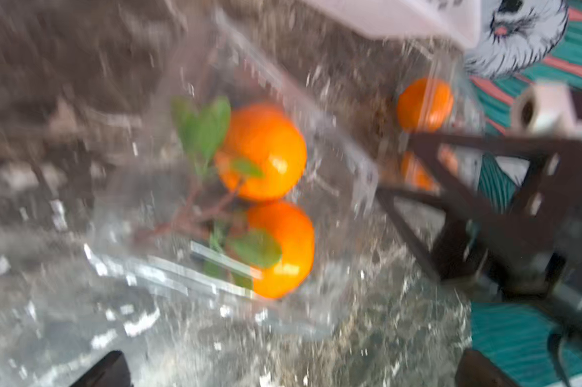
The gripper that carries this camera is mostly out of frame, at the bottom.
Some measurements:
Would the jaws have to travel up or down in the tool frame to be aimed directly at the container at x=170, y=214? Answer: Down
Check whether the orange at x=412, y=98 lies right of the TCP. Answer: Yes
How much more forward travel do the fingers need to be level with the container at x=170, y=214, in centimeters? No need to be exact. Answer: 12 centimeters
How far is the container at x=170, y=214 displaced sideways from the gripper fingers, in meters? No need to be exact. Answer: 0.08 meters left
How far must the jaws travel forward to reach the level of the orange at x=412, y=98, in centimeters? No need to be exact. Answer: 32 centimeters
